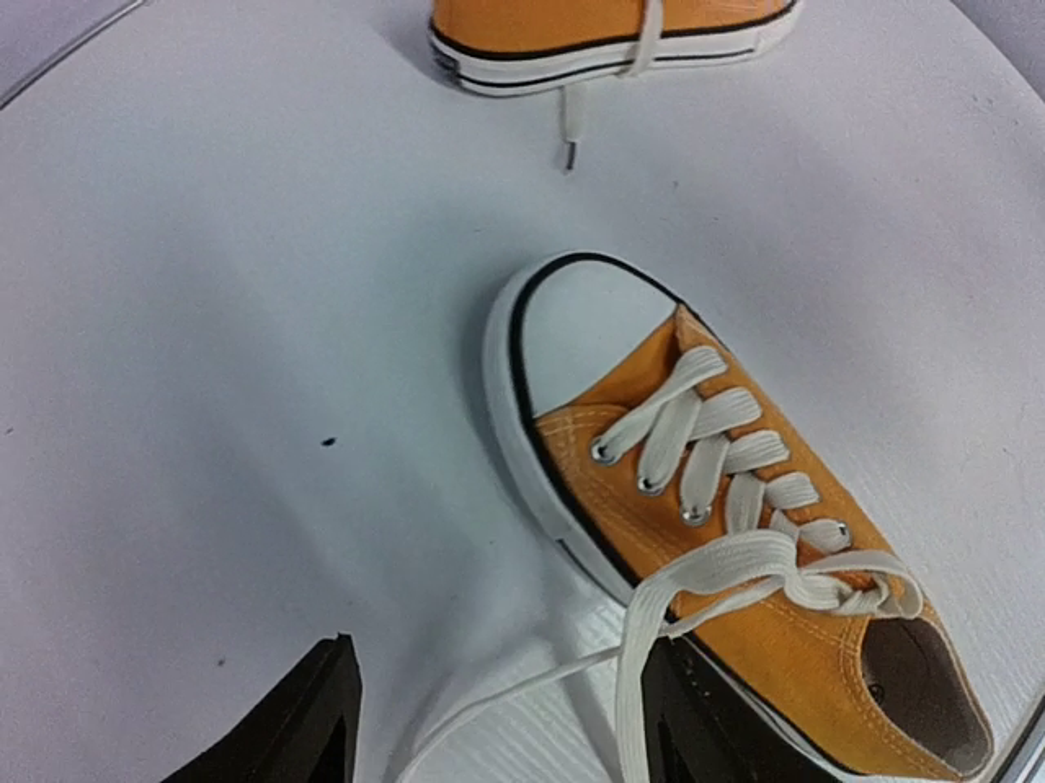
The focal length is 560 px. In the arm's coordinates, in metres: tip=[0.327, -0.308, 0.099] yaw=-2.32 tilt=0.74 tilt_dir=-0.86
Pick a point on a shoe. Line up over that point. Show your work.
Shoe: pixel (650, 457)
Where the gripper would land: (481, 606)
Error right in the picture ≈ 0.048 m
Error up in the picture ≈ 0.047 m
Picture right, in the arm's axes = (cos(yaw), sin(yaw)) = (cos(-2.32), sin(-2.32)) = (-0.681, -0.732)
Picture up, in the arm's axes = (-sin(yaw), cos(yaw)) = (0.732, -0.681)
Move = error right × picture right + error up × picture up = 0.048 × (-0.681, -0.732) + 0.047 × (0.732, -0.681) = (0.002, -0.067) m
Goal = tip + move = (0.327, -0.308) + (0.002, -0.067) = (0.329, -0.375) m
Distance to move = √(0.002² + (-0.067)²) = 0.067 m
Lined up before moving (within 0.02 m)? 0.067 ≥ 0.02, so no
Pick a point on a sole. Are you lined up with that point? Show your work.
Sole: pixel (480, 72)
Where the gripper would land: (481, 606)
Error right in the picture ≈ -0.006 m
Error up in the picture ≈ 0.224 m
Picture right, in the arm's axes = (cos(yaw), sin(yaw)) = (cos(-2.32), sin(-2.32)) = (-0.681, -0.732)
Picture up, in the arm's axes = (-sin(yaw), cos(yaw)) = (0.732, -0.681)
Move = error right × picture right + error up × picture up = -0.006 × (-0.681, -0.732) + 0.224 × (0.732, -0.681) = (0.168, -0.148) m
Goal = tip + move = (0.327, -0.308) + (0.168, -0.148) = (0.495, -0.456) m
Distance to move = √(0.168² + (-0.148)²) = 0.224 m
Lined up (within 0.02 m)? 0.224 ≥ 0.02, so no
